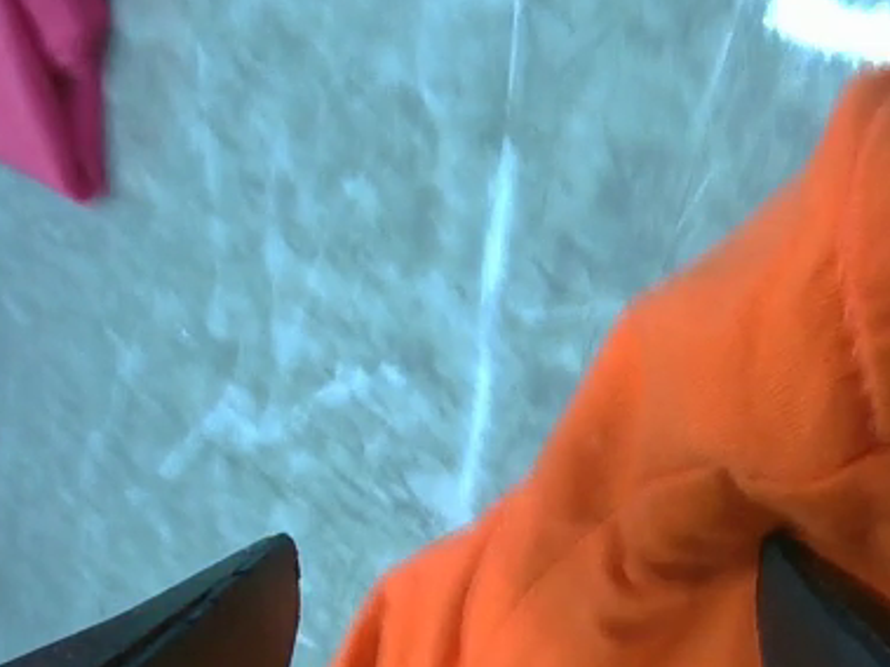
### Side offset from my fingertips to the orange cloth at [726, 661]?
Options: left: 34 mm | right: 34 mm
right: 34 mm

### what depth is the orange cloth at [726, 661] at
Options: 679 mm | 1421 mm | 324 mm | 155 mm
155 mm

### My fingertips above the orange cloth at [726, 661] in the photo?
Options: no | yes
yes

